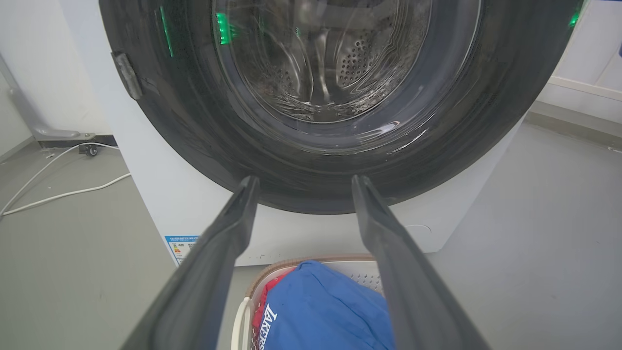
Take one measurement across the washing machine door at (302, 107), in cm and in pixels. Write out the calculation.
Actual span ≈ 46.6 cm
Edge pixels: (140, 107), (529, 107)
Apparent span = 529 − 140 = 389 px
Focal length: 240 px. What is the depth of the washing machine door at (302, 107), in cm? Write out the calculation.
Depth = focal length × actual span ÷ apparent span = 240 × 46.6 ÷ 389 = 28.8 cm
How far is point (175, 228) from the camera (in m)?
0.43
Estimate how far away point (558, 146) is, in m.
1.07
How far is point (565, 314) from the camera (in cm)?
48.8
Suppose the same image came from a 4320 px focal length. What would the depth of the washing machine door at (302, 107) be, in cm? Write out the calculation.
Depth = focal length × actual span ÷ apparent span = 4320 × 46.6 ÷ 389 = 517.5 cm
